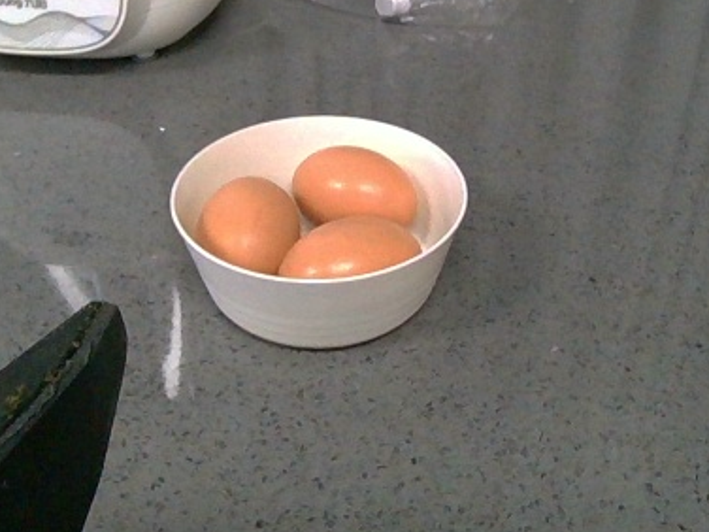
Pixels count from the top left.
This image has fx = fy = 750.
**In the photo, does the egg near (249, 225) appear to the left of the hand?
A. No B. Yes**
B. Yes

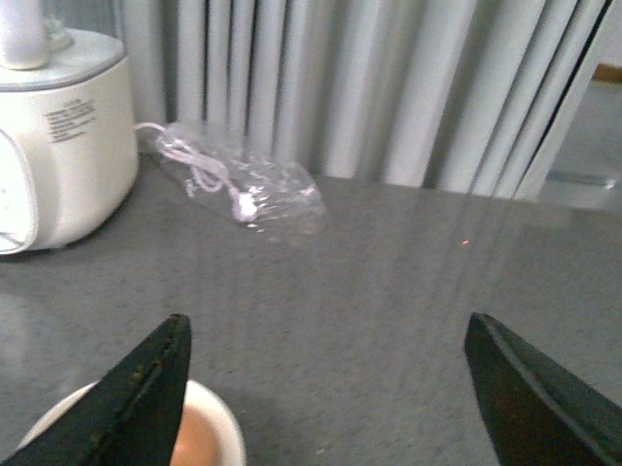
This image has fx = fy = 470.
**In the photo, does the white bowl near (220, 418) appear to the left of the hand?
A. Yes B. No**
A. Yes

